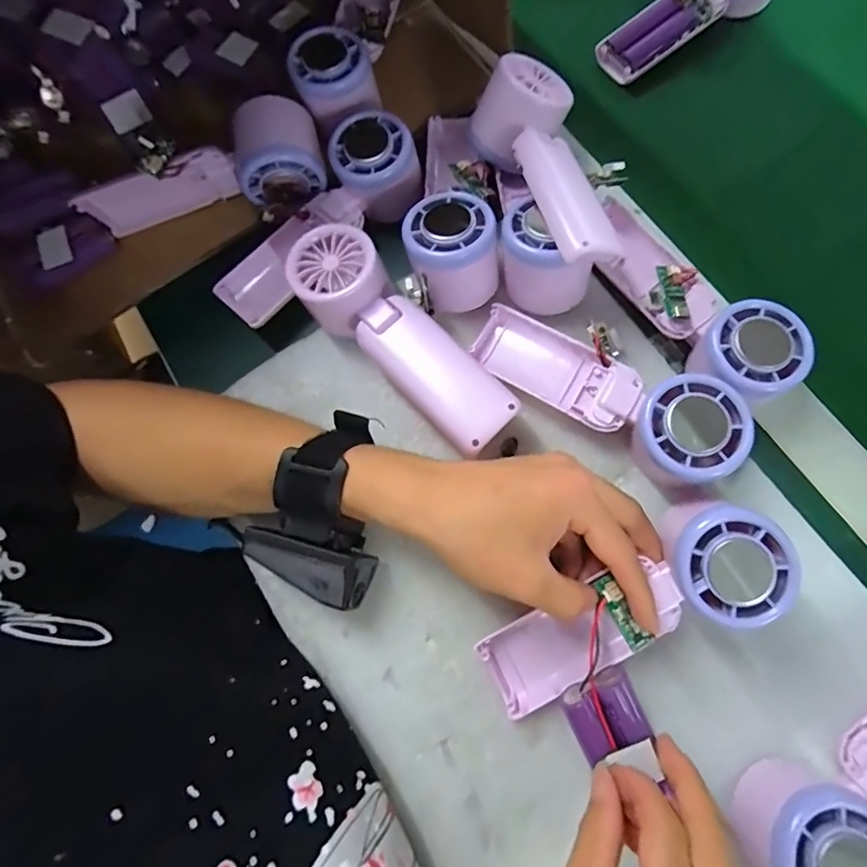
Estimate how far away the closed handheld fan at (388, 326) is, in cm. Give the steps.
Endpoints: (301, 236), (491, 445)
Actual size ≈ 17.1 cm
Apparent size = √((491 − 301)² + (445 − 236)²) = 282 px
Focal length ≈ 520 px
Depth = focal length × actual size ÷ apparent size = 520 × 17.1 ÷ 282 = 31.5 cm
